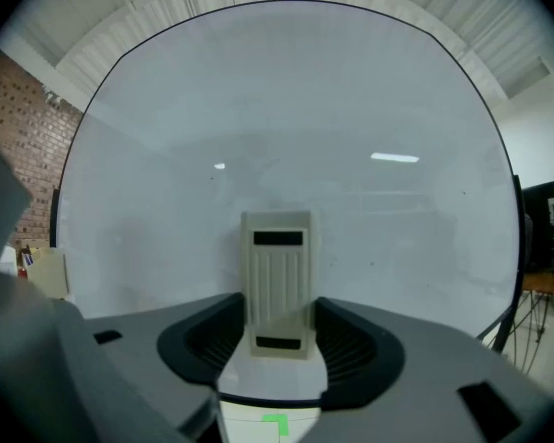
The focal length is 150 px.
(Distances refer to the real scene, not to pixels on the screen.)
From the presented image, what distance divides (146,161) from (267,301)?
0.25 meters

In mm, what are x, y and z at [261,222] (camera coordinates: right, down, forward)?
(-10, 1, 99)

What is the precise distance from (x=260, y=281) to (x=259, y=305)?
0.056 ft

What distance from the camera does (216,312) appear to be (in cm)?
6.7

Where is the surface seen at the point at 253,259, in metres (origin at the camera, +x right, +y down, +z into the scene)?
(-0.015, 0.025, 0.097)

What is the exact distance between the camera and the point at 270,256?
96 millimetres

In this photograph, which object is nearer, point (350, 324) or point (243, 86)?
point (350, 324)

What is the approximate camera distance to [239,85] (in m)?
0.17

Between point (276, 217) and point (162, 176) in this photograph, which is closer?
point (276, 217)

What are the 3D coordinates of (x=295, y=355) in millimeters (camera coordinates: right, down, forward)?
(14, 99, 91)

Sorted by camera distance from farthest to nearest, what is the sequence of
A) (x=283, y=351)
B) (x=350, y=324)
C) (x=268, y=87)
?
(x=268, y=87)
(x=283, y=351)
(x=350, y=324)

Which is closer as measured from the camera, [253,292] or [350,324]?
[350,324]

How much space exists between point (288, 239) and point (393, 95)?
263mm

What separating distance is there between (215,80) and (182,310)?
291 mm

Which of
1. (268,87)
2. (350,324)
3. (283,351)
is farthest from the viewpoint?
(268,87)

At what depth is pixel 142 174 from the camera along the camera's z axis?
0.17 metres

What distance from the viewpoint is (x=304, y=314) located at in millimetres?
92

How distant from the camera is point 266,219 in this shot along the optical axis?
3.90 inches

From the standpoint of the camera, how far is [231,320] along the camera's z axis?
79 millimetres

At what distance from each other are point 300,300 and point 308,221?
2.07 inches

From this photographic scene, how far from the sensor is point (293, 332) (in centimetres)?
9.2

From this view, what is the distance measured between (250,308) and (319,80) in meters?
0.27

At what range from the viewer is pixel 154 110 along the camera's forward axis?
0.592 ft
